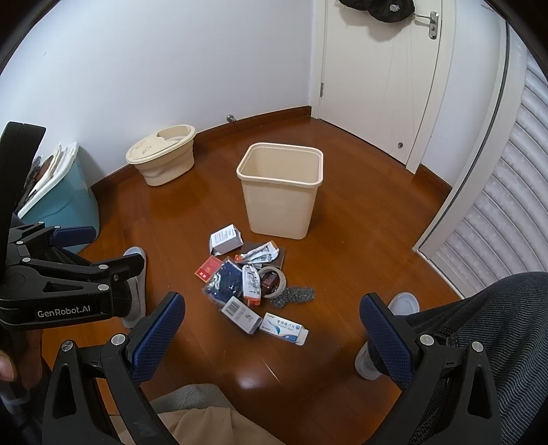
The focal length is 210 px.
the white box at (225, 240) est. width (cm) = 9
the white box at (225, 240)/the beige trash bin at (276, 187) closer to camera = beige trash bin
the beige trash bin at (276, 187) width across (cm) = 22
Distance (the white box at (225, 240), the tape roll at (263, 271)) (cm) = 18
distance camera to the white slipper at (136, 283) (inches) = 24
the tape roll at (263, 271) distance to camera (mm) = 703
